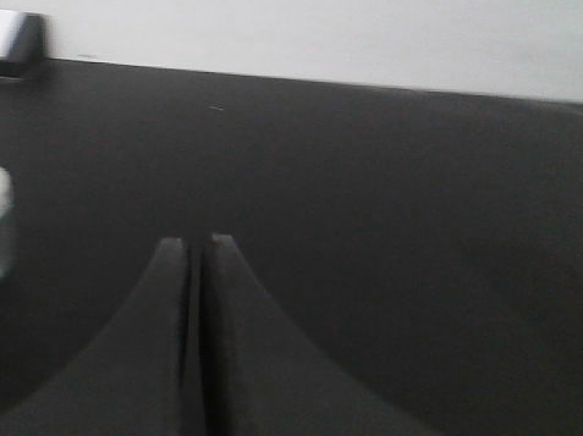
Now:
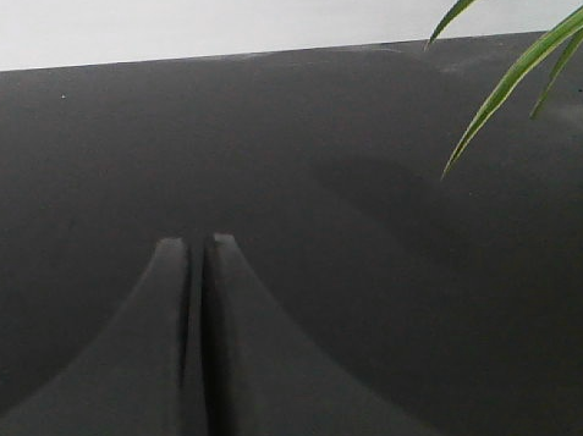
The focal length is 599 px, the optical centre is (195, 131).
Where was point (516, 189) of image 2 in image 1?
out of view
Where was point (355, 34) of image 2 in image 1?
[539, 87]
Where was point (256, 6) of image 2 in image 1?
[432, 41]
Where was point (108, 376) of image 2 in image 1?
on the gripper
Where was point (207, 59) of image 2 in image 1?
[367, 88]
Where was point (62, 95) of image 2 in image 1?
[217, 106]
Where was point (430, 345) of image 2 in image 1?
out of view
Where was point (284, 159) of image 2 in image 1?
[445, 231]
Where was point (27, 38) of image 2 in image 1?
[191, 39]
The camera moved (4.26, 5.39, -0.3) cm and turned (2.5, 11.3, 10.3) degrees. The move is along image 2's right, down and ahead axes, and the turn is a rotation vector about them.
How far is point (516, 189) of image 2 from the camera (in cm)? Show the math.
Match in image 1: out of view, so can't triangulate
Estimated depth ≈ 48.6 cm
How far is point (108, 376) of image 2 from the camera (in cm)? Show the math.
Match in image 1: it moves with the camera, so can't triangulate
Estimated depth ≈ 7.1 cm
